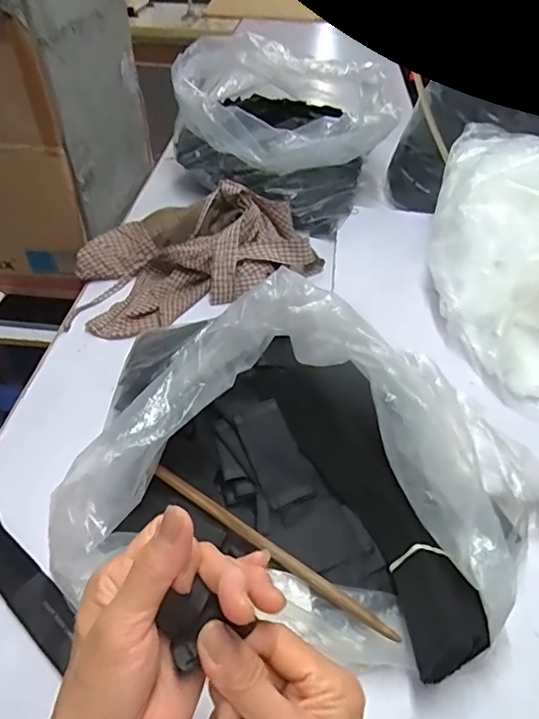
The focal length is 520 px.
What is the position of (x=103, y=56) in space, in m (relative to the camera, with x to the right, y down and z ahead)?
(-0.268, -0.490, 0.845)

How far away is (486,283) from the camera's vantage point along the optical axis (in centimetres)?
67.5

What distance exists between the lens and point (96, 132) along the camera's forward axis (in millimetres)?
845

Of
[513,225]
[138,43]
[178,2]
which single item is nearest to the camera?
[513,225]

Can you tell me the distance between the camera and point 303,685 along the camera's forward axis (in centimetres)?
24.9

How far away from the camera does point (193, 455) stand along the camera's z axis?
561 millimetres

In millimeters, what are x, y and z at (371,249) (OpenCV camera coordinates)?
(172, -185, 882)

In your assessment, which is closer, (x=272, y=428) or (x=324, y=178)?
(x=272, y=428)

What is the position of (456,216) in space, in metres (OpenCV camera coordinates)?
(0.246, -0.188, 0.686)

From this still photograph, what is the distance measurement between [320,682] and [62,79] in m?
0.778

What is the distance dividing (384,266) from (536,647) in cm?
57.0

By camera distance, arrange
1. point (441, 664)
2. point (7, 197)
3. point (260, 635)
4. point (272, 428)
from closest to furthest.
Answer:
point (260, 635), point (441, 664), point (272, 428), point (7, 197)

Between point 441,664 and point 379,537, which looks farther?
point 379,537

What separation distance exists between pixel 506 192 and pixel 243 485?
1.603 feet

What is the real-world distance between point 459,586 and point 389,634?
71mm

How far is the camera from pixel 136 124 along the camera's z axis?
97.8cm

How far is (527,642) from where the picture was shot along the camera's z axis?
462mm

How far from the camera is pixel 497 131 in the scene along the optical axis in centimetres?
81.6

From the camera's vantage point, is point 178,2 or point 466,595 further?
point 178,2

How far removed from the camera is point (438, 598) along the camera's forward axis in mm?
422

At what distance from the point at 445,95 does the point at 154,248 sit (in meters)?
0.561

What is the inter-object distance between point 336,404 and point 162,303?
0.363m

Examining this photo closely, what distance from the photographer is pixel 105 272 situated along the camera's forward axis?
824mm
